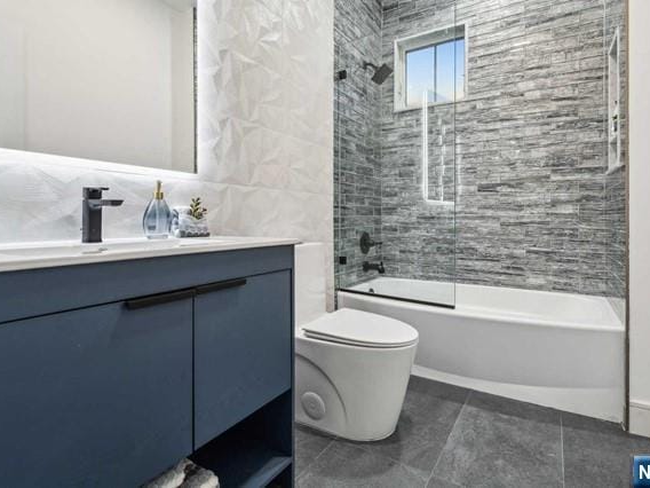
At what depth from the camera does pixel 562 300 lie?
249cm

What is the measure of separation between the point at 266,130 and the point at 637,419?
7.22 feet

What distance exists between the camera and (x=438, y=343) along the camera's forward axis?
215 centimetres

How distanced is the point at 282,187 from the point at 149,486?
4.60 ft

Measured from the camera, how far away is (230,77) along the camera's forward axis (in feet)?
5.50

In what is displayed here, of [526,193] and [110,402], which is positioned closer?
[110,402]

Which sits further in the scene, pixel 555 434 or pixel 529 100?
pixel 529 100

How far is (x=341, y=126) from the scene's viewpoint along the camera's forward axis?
261 centimetres

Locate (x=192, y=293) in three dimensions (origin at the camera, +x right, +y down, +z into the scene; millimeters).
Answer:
(-323, 122, 930)

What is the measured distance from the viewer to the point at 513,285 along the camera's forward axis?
2714mm

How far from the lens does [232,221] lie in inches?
67.6

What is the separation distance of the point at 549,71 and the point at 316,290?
2.22 meters

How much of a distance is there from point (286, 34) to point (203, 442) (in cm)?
194

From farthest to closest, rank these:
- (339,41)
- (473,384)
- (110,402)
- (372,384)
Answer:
(339,41)
(473,384)
(372,384)
(110,402)

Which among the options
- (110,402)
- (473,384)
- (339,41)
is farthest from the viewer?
(339,41)

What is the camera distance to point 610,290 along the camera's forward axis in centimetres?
222

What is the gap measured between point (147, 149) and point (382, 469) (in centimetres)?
152

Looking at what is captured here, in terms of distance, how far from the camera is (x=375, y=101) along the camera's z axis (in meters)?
2.86

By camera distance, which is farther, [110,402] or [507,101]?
[507,101]

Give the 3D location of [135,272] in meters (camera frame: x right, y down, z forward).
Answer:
(-0.40, 0.06, 0.81)

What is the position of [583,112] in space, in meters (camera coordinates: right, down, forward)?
(1.72, -0.87, 2.45)

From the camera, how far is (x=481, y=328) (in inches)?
78.7

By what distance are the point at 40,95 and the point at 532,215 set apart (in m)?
2.78
